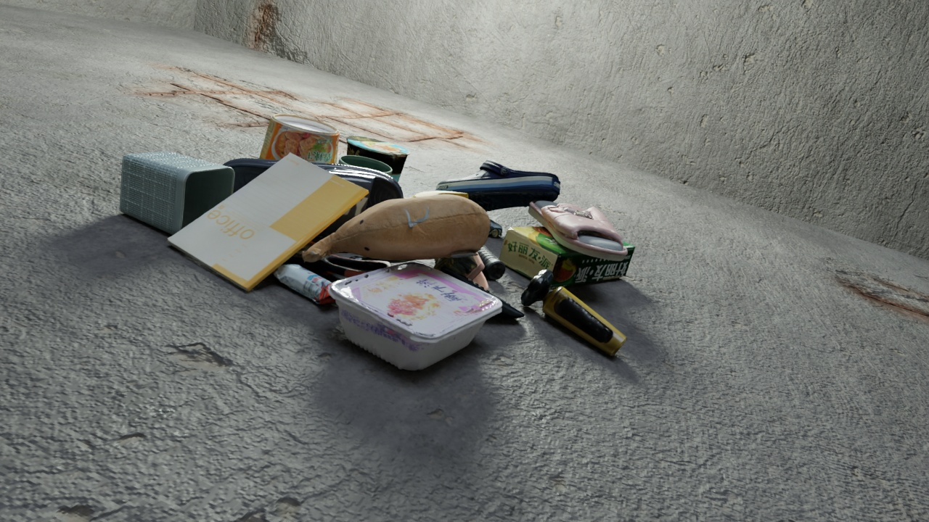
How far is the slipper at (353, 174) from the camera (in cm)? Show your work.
Edge pixels: (234, 185), (403, 197)
True size parallel to the image plane ≈ 23.7 cm
Apparent size = √((403 - 234)² + (197 - 185)²) = 169 px
Focal length ≈ 670 px
Depth = focal length · true size / apparent size = 670 · 23.7 / 169 = 94.0 cm
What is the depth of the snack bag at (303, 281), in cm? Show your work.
Edge pixels: (276, 269), (333, 300)
True size parallel to the image plane ≈ 7.5 cm
Apparent size = √((333 - 276)² + (300 - 269)²) = 65 px
Depth = focal length · true size / apparent size = 670 · 7.5 / 65 = 77.3 cm
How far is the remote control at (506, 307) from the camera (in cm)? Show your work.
Edge pixels: (439, 269), (517, 320)
True size parallel to the image plane ≈ 11.8 cm
Apparent size = √((517 - 439)² + (320 - 269)²) = 93 px
Depth = focal length · true size / apparent size = 670 · 11.8 / 93 = 85.0 cm
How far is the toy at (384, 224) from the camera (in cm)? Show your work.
Edge pixels: (303, 251), (486, 241)
True size parallel to the image plane ≈ 22.1 cm
Apparent size = √((486 - 303)² + (251 - 241)²) = 183 px
Depth = focal length · true size / apparent size = 670 · 22.1 / 183 = 80.9 cm
